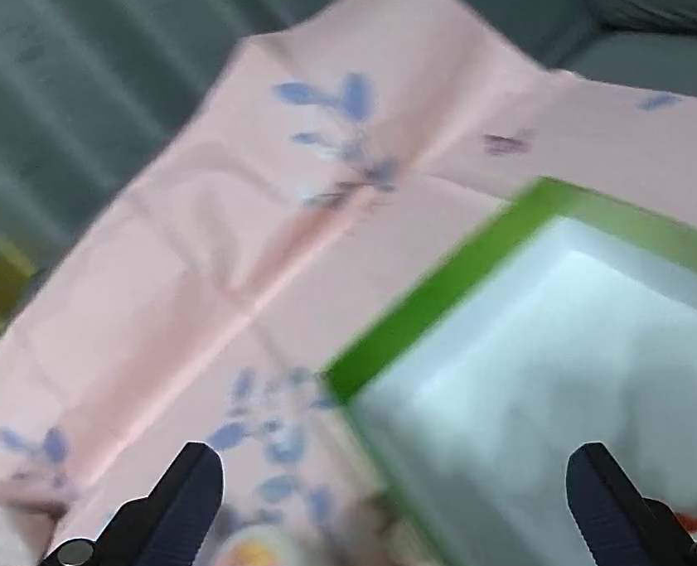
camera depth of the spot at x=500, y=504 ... 10.2 in
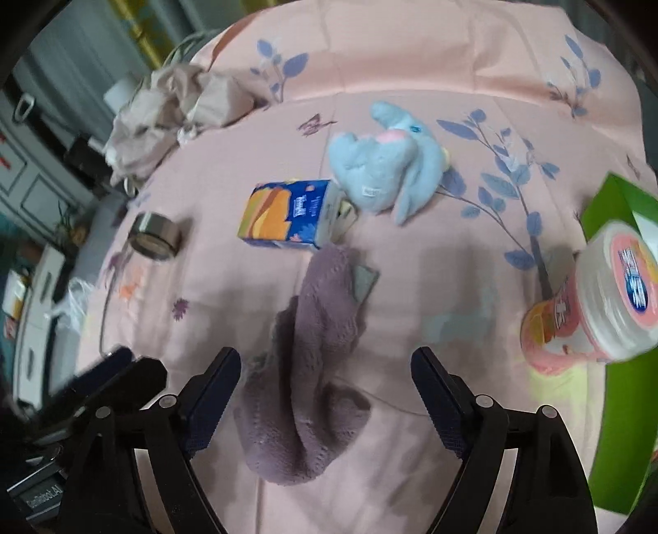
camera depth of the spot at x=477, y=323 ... 6.2 in
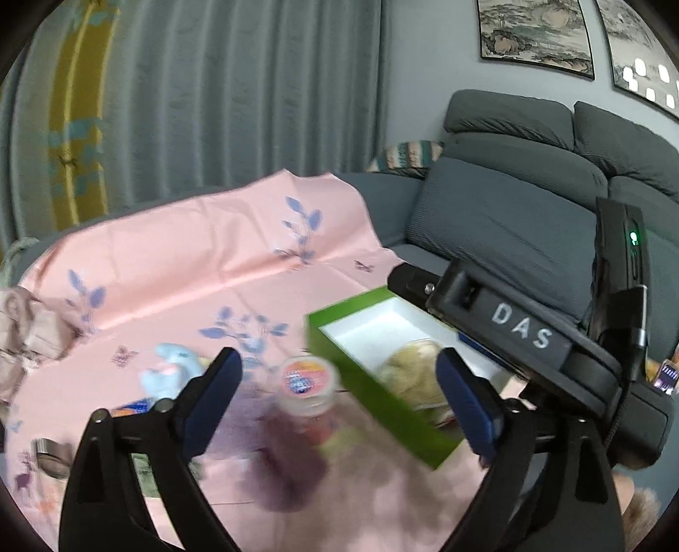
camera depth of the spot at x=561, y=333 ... 2.6 in
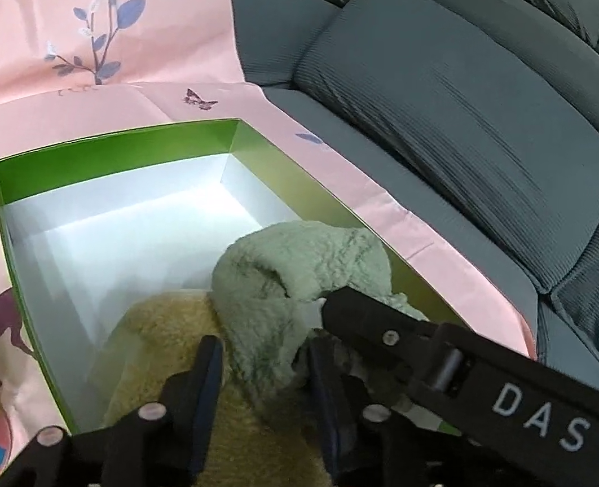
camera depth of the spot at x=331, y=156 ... 19.6 in
